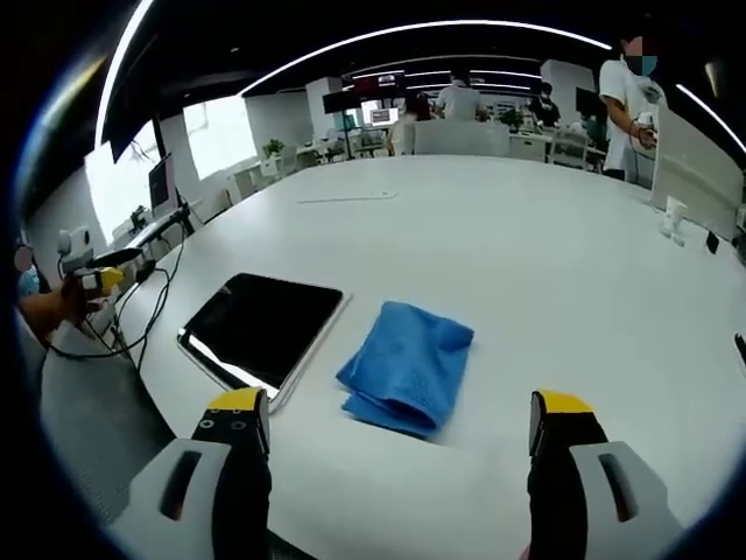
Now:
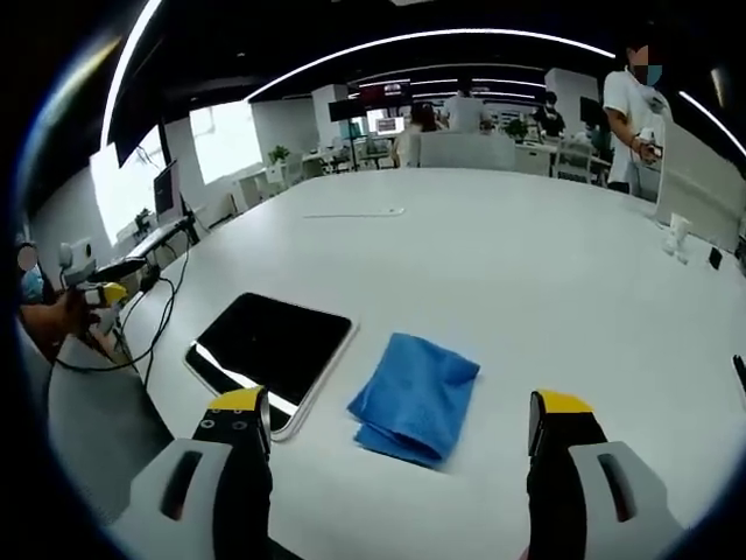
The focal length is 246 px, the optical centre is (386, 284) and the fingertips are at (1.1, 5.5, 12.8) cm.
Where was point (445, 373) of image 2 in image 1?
[439, 339]
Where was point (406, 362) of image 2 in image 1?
[398, 328]
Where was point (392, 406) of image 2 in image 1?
[383, 373]
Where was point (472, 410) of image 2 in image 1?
[468, 377]
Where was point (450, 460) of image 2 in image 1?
[445, 429]
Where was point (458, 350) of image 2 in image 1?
[451, 317]
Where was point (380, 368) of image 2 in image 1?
[371, 336]
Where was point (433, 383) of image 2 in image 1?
[426, 349]
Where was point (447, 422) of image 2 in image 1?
[441, 389]
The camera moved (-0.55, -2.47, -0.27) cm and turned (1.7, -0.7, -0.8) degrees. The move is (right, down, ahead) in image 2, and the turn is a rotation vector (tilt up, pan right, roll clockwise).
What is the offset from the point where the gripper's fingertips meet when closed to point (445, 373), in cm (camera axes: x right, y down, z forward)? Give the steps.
Match in image 1: (439, 339)
Lens distortion: too large to triangulate
Depth by eye ~ 19.5 cm
Right of the camera ~ 5.0 cm
Down from the camera ~ 7.6 cm
Offset = (right, down, depth) - fingertips = (5.0, 7.6, 19.5) - (1.1, 5.5, 12.8) = (3.9, 2.1, 6.7) cm
If I closed now, would that point be between the fingertips? no
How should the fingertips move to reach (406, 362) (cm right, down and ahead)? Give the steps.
Match in image 1: (398, 328)
Lens distortion: too large to triangulate
Depth by eye ~ 20.8 cm
Right of the camera ~ 1.7 cm
Down from the camera ~ 6.8 cm
Offset = (right, down, depth) - fingertips = (1.7, 6.8, 20.8) - (1.1, 5.5, 12.8) = (0.6, 1.3, 8.0) cm
If I closed now, would that point be between the fingertips? no
